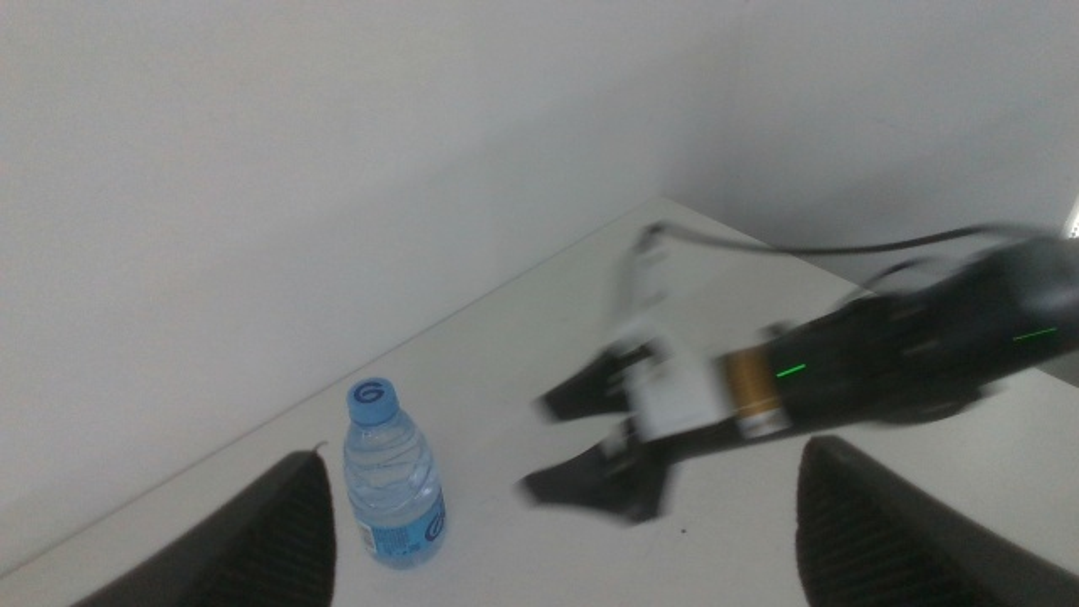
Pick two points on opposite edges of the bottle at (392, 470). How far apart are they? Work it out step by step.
True size ≈ 5.9 cm
Edge pixels: (346, 484), (434, 459)
Size in the image = √((434 − 346)² + (484 − 459)²) = 91 px
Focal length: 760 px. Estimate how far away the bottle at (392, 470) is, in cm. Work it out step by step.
Distance = focal length × true size / size in the image = 760 × 5.9 / 91 = 49.3 cm
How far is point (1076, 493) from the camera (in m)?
0.578
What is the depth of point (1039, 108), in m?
0.715
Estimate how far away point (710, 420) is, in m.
0.386
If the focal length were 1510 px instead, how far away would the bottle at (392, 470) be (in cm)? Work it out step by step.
Distance = focal length × true size / size in the image = 1510 × 5.9 / 91 = 97.9 cm
